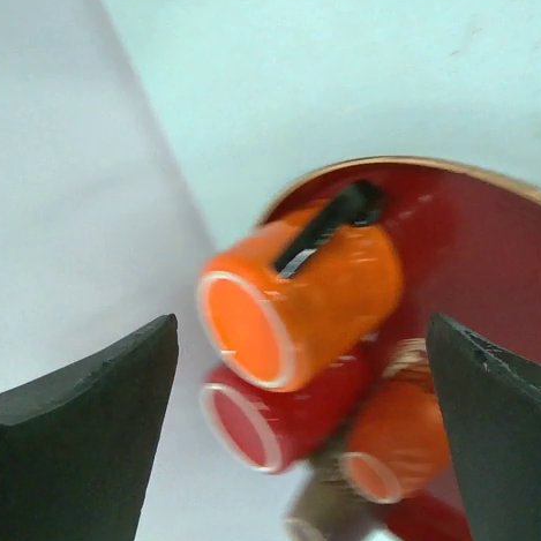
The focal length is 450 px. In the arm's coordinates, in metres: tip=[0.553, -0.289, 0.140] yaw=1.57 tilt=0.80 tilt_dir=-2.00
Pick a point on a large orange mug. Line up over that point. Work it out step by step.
Large orange mug: at (293, 295)
Spot straight below the gripper: (457, 209)
Error right in the image ≈ -0.038 m
Error up in the image ≈ -0.029 m
Image right, in the arm's axes = (cos(yaw), sin(yaw)) = (cos(1.57), sin(1.57)) = (0.001, 1.000)
Image up, in the arm's axes = (-sin(yaw), cos(yaw)) = (-1.000, 0.001)
Move = error right × image right + error up × image up = -0.038 × (0.001, 1.000) + (-0.029) × (-1.000, 0.001) = (0.029, -0.038) m
Target = tip + move = (0.553, -0.289) + (0.029, -0.038) = (0.582, -0.327) m
Distance to move = √(0.029² + (-0.038)²) = 0.048 m
Lined up before the move (within 0.02 m)? 0.048 ≥ 0.02, so no
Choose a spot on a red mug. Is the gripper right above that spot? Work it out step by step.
Red mug: at (270, 428)
Spot straight below the gripper: (457, 209)
Error right in the image ≈ -0.052 m
Error up in the image ≈ -0.130 m
Image right, in the arm's axes = (cos(yaw), sin(yaw)) = (cos(1.57), sin(1.57)) = (0.001, 1.000)
Image up, in the arm's axes = (-sin(yaw), cos(yaw)) = (-1.000, 0.001)
Move = error right × image right + error up × image up = -0.052 × (0.001, 1.000) + (-0.130) × (-1.000, 0.001) = (0.130, -0.052) m
Target = tip + move = (0.553, -0.289) + (0.130, -0.052) = (0.683, -0.341) m
Distance to move = √(0.130² + (-0.052)²) = 0.140 m
Lined up (within 0.02 m)? 0.140 ≥ 0.02, so no
